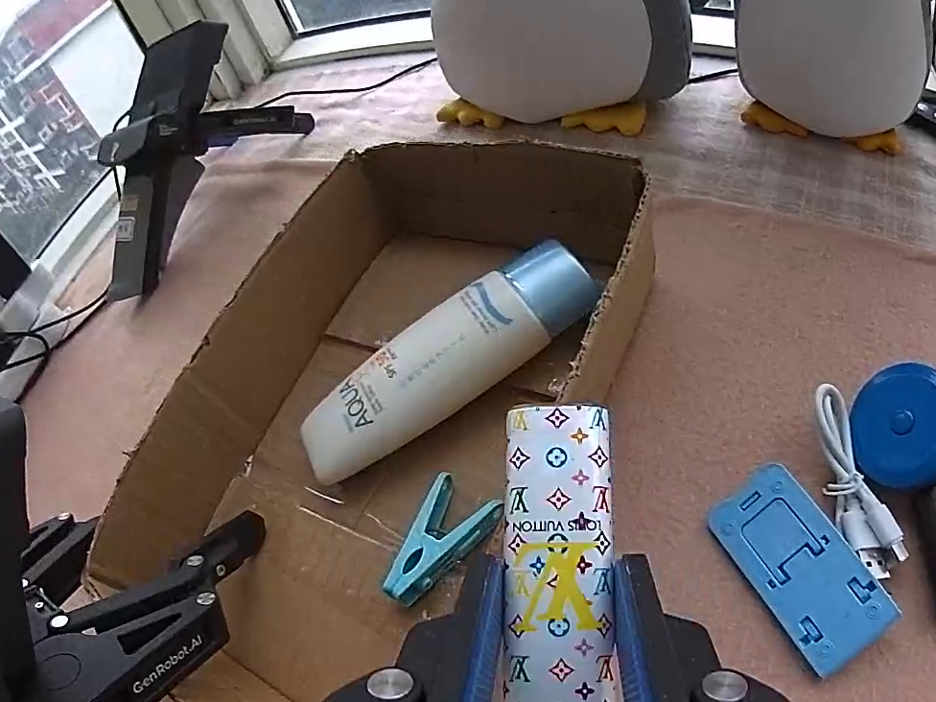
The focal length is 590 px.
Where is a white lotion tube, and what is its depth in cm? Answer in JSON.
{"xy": [497, 322], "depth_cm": 23.5}
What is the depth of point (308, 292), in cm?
27.9
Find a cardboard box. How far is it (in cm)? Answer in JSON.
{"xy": [407, 222], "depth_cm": 31.5}
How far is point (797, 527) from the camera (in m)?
0.199
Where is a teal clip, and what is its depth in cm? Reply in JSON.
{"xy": [428, 551], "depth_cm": 21.1}
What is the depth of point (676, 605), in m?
0.205
